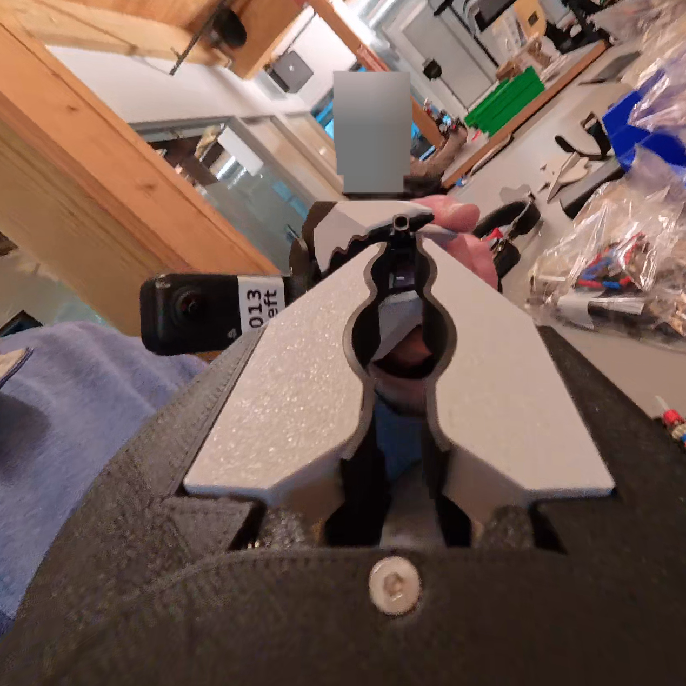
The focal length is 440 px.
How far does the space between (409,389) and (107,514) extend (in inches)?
7.77

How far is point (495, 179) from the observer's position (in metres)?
1.142

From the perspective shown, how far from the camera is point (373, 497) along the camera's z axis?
438mm

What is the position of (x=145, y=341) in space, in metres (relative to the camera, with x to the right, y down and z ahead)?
(-0.099, -0.003, 0.243)

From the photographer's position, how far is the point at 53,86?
0.639 metres

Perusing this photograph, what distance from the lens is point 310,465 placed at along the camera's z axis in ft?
0.231

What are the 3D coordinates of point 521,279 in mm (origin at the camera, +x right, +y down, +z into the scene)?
(243, -87, 551)

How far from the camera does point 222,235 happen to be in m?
0.720

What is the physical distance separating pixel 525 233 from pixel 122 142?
62.7cm

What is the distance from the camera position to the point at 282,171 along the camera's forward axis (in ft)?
14.402

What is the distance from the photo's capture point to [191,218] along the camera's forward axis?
68.9 centimetres

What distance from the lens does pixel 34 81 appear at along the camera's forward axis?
2.031 ft

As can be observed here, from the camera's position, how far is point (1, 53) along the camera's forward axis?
0.605 metres

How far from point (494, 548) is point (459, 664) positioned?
12mm

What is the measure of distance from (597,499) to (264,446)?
0.051 meters

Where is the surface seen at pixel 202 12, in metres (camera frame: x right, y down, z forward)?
(-1.437, -3.454, 4.335)
